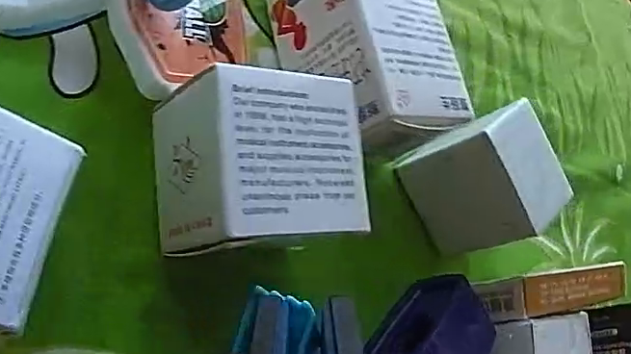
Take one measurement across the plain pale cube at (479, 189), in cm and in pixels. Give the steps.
True span ≈ 5.3 cm
Edges: (421, 219), (554, 153)
Span in the image = sqrt((554 - 421)^2 + (219 - 153)^2) = 148 px
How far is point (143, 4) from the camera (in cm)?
15.3
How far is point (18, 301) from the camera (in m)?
0.102
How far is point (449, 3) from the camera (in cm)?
26.7
